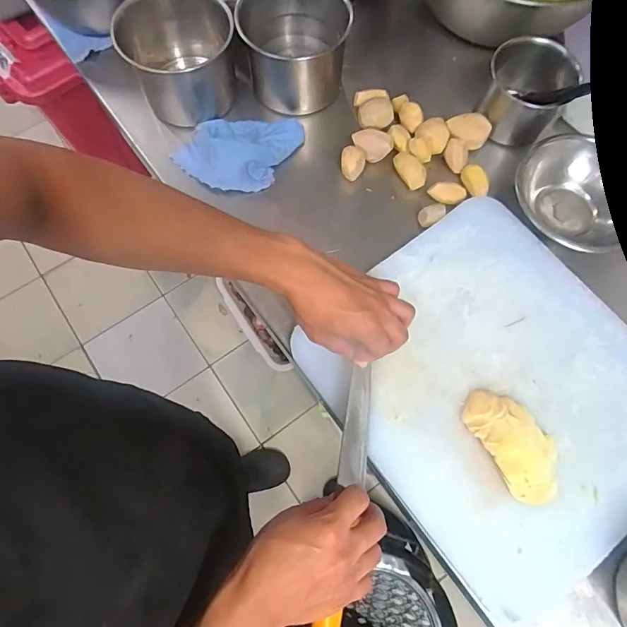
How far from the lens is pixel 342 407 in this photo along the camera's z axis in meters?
0.467

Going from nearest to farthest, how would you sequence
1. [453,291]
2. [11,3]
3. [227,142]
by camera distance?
1. [453,291]
2. [227,142]
3. [11,3]

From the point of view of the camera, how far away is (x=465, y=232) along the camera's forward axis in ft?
1.749

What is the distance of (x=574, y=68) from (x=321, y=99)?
0.338m

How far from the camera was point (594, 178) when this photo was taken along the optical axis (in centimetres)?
54.7

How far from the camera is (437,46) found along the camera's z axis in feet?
2.277

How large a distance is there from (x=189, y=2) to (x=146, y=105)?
153mm

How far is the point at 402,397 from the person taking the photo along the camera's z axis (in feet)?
1.556

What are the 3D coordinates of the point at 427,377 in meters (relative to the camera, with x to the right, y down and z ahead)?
(0.132, 0.074, 0.482)

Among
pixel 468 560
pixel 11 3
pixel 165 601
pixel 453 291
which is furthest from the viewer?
pixel 11 3

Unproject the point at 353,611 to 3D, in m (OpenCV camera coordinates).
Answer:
(0.077, 0.575, 0.800)

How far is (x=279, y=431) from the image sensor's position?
4.263ft

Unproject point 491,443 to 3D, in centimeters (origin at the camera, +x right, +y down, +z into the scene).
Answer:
(19.1, 14.0, 44.6)

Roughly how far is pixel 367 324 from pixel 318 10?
50.3cm

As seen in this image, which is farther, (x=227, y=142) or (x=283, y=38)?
(x=283, y=38)

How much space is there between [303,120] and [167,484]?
533 millimetres

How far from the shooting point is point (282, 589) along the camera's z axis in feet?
1.093

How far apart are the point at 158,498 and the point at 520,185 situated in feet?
1.843

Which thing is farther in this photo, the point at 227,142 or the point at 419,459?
the point at 227,142

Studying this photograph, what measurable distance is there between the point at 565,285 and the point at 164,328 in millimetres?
1229

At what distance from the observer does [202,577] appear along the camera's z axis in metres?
0.379

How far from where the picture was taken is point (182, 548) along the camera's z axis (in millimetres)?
351

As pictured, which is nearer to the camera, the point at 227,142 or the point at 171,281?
the point at 227,142
